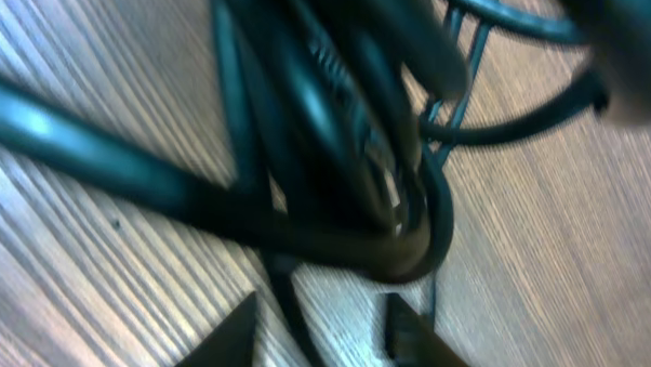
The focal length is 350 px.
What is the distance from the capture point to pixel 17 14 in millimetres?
177

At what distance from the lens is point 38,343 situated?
19.5 centimetres

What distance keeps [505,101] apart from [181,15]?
0.694ft

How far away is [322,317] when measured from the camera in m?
0.228

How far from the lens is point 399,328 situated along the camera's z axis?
74 millimetres

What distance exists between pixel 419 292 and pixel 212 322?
0.136 meters

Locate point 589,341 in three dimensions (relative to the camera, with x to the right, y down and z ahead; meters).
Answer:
(0.210, 0.125, 0.276)

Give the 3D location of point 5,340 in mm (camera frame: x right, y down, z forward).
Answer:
(-175, 86, 192)

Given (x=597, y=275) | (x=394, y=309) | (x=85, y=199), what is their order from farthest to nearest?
(x=597, y=275)
(x=85, y=199)
(x=394, y=309)

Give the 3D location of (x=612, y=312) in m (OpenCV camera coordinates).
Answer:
(0.230, 0.103, 0.278)

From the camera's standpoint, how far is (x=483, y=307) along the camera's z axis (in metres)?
0.253

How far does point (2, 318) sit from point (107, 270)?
0.190ft

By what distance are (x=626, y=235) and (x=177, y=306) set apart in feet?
1.091

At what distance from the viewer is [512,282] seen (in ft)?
0.838

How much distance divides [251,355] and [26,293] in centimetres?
18.9

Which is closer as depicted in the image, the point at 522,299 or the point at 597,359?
the point at 522,299

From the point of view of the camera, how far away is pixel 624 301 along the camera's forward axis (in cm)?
27.9

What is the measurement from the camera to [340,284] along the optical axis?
228mm

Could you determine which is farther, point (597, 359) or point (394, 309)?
point (597, 359)

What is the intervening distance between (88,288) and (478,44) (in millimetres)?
282

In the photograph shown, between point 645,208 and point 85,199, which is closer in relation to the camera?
point 85,199

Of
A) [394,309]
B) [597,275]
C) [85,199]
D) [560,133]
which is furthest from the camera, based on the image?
[597,275]

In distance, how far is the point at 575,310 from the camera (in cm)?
27.0
